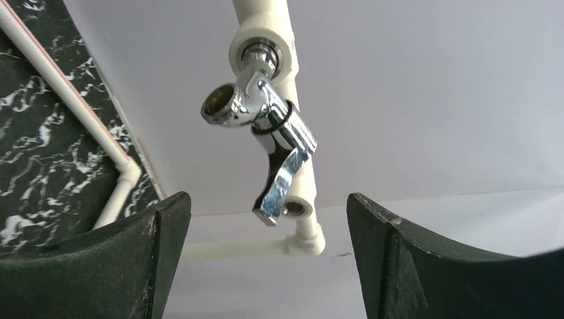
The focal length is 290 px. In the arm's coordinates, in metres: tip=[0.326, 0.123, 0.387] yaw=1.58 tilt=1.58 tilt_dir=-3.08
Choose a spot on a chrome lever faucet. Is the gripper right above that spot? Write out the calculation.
Chrome lever faucet: pixel (245, 102)
Where the gripper would land: (267, 196)
Error right in the picture ≈ -0.047 m
Error up in the picture ≈ 0.017 m
Picture right, in the arm's axes = (cos(yaw), sin(yaw)) = (cos(1.58), sin(1.58)) = (-0.009, 1.000)
Picture up, in the arm's axes = (-sin(yaw), cos(yaw)) = (-1.000, -0.009)
Move = error right × picture right + error up × picture up = -0.047 × (-0.009, 1.000) + 0.017 × (-1.000, -0.009) = (-0.017, -0.047) m
Goal = tip + move = (0.326, 0.123) + (-0.017, -0.047) = (0.309, 0.076) m
Distance to move = √((-0.017)² + (-0.047)²) = 0.050 m
Lined up (within 0.02 m)? 0.050 ≥ 0.02, so no
